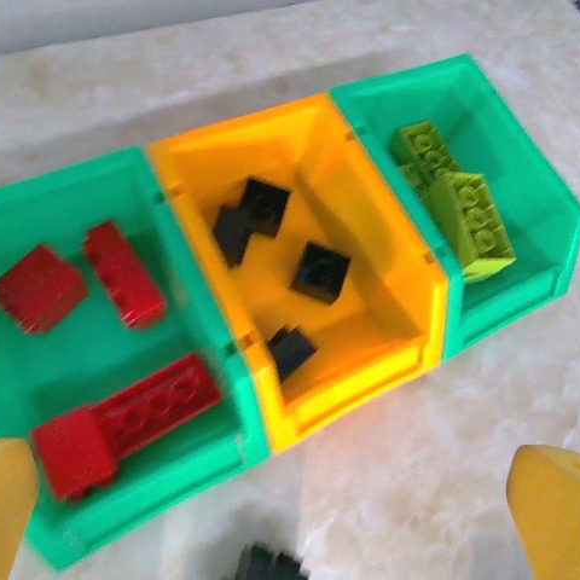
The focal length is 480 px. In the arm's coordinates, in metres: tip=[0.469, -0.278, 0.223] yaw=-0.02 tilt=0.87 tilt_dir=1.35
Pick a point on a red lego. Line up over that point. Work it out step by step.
Red lego: pixel (42, 286)
Going straight down, the gripper lands at: (198, 481)
Offset right in the picture ≈ -0.093 m
Offset up in the picture ≈ 0.101 m
Picture right, in the arm's axes = (cos(yaw), sin(yaw)) = (cos(-0.02), sin(-0.02)) = (1.000, -0.020)
Picture up, in the arm's axes = (-sin(yaw), cos(yaw)) = (0.020, 1.000)
Move = offset right × picture right + offset up × picture up = -0.093 × (1.000, -0.020) + 0.101 × (0.020, 1.000) = (-0.091, 0.103) m
Goal = tip + move = (0.469, -0.278) + (-0.091, 0.103) = (0.378, -0.175) m
Distance to move = √((-0.091)² + 0.103²) = 0.137 m
Lined up before moving (within 0.02 m)? 0.137 ≥ 0.02, so no
